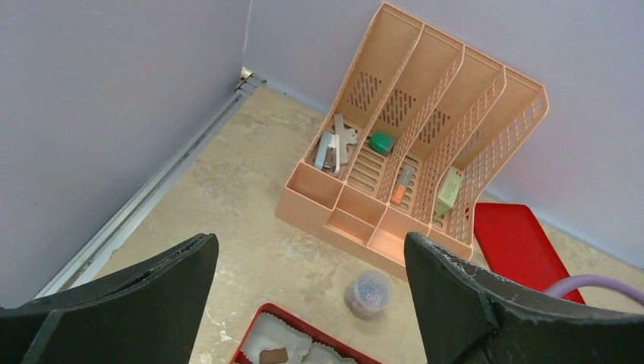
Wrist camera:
[request] Which is closer to the camera if you compare pixel (x=232, y=343) and pixel (x=143, y=132)?
[reply] pixel (x=232, y=343)
[request] Estimate how far pixel (x=232, y=343) lies from pixel (x=143, y=132) in the physical scene. Use cm.
[reply] 34.0 cm
[request] From this vantage point, how far off is pixel (x=269, y=329)? Use cm.
[reply] 43.7 cm
[request] Of pixel (x=225, y=53) and pixel (x=97, y=336), which sits deeper in the scene?
[reply] pixel (x=225, y=53)
[request] Please compute the straight-line distance between pixel (x=97, y=336) and pixel (x=269, y=329). Use cm.
[reply] 40.2 cm
[request] Estimate the camera's range to pixel (x=398, y=61). Use cm.
[reply] 62.5 cm
